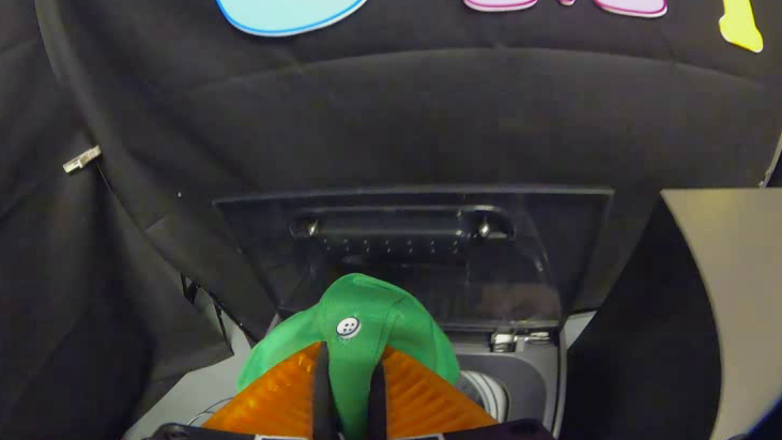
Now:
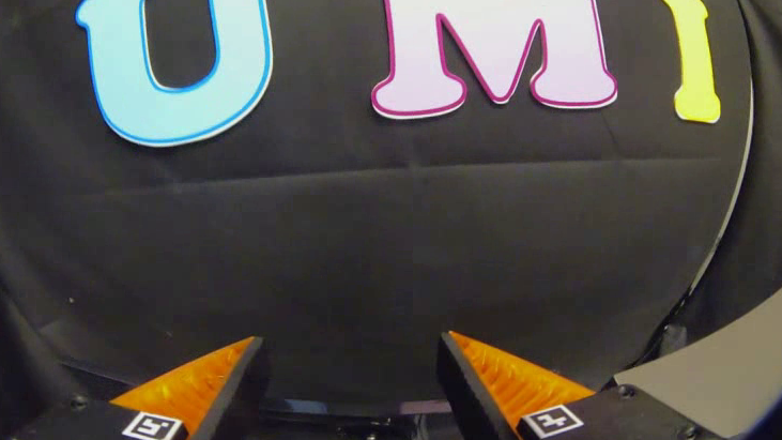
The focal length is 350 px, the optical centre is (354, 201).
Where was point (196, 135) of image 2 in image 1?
[316, 24]
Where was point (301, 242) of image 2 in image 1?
[407, 111]
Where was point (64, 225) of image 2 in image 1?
[183, 117]
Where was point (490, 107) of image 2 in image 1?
[559, 6]
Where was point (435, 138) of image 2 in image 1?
[517, 27]
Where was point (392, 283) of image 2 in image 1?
[482, 150]
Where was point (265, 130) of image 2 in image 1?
[375, 18]
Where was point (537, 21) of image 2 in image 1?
out of view
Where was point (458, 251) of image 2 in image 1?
[538, 124]
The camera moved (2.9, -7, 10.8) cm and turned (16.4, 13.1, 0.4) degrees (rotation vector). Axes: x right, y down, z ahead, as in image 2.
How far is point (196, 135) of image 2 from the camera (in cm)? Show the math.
In image 1: (316, 24)
Lens distortion: too large to triangulate
Depth ~ 41.9 cm
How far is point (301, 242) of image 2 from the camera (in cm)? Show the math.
In image 1: (407, 111)
Lens distortion: too large to triangulate
Depth ~ 47.7 cm
